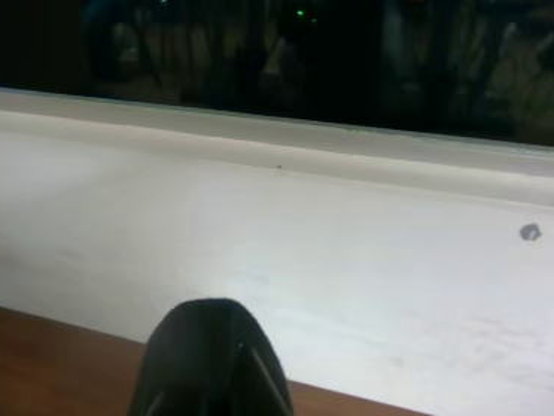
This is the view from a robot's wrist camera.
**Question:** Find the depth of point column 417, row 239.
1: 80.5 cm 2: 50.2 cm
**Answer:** 2

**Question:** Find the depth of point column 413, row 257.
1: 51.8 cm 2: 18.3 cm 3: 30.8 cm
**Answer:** 1

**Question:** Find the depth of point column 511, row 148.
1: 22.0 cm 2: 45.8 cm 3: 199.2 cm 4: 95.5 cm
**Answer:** 2

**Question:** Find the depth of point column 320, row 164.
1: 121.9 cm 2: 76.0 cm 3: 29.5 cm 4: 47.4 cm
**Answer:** 4

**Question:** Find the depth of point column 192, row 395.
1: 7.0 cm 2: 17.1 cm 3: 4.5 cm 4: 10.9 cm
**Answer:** 1

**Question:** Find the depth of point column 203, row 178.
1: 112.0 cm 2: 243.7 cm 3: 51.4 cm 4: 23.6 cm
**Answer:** 3

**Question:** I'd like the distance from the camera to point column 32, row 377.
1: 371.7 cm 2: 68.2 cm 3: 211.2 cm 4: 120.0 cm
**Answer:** 2

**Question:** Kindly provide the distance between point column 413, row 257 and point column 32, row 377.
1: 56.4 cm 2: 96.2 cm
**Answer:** 1

